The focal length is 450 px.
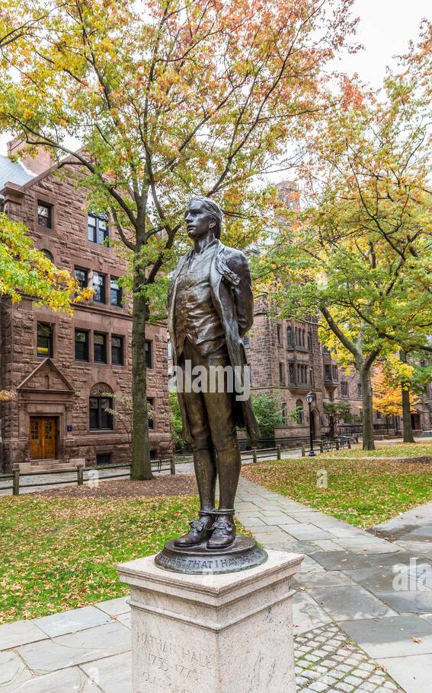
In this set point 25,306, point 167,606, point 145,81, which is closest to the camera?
point 167,606

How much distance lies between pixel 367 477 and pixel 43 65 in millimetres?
14997

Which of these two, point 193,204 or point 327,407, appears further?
point 327,407

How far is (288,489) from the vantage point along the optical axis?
43.1 feet

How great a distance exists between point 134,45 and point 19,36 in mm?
3490

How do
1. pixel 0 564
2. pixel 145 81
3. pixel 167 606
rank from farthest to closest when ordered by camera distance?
pixel 145 81, pixel 0 564, pixel 167 606

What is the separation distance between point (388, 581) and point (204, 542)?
3756 mm

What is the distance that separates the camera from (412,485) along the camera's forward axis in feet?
41.9

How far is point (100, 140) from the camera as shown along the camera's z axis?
13.8 metres

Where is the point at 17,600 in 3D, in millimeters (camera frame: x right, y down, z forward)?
(-2395, 3070, 5041)

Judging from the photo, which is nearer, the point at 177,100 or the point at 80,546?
the point at 80,546

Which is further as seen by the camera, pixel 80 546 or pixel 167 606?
pixel 80 546

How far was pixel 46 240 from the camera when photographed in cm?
2267

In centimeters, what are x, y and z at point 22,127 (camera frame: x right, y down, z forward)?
(-567, -626, 1435)

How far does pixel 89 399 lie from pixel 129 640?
1960 centimetres

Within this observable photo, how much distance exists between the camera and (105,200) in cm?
1574

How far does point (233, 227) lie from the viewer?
50.3 ft

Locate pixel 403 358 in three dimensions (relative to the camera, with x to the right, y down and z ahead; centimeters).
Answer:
(1180, 95, 2910)

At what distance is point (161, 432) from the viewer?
85.2ft

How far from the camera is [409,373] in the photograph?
89.9 feet

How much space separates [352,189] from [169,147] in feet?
20.3

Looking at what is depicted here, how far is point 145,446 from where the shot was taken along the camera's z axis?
15.4 metres

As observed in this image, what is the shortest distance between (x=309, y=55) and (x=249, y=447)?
1947 cm
